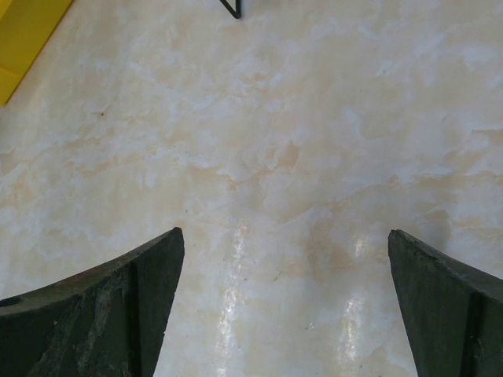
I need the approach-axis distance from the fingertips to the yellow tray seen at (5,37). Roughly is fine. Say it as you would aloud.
Twenty-eight centimetres
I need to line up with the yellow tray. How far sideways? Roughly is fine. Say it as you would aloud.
Thirty centimetres to the left
